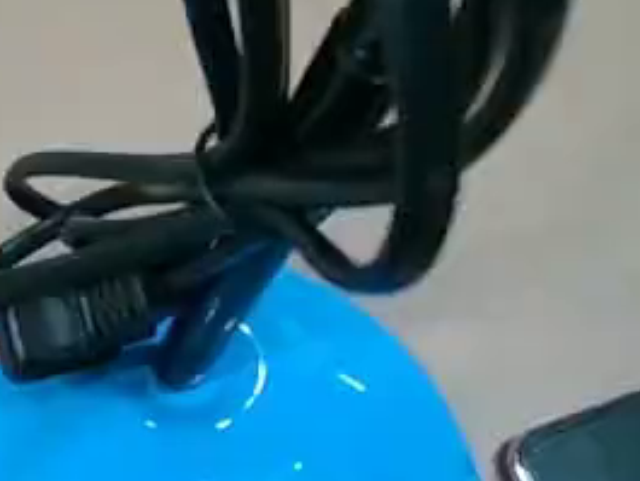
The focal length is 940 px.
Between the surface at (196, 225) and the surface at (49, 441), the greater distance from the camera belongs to the surface at (49, 441).
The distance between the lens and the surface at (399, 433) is 222 mm.
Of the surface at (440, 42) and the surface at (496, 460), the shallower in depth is the surface at (440, 42).
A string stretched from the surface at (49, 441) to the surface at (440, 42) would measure 149 mm.
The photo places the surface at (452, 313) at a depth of 255 mm.
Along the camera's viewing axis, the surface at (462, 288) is 260 mm out.
